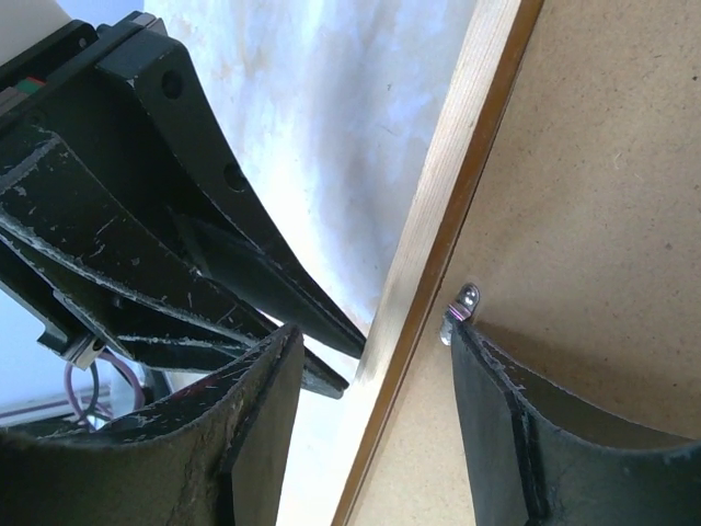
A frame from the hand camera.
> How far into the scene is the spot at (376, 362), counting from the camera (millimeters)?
174 millimeters
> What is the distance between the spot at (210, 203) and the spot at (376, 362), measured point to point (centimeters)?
7.9 centimeters
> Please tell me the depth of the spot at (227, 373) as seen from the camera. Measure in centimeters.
10.2 centimeters
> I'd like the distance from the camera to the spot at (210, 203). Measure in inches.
5.8 inches
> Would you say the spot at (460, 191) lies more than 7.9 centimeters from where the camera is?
yes
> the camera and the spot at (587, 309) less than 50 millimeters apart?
no
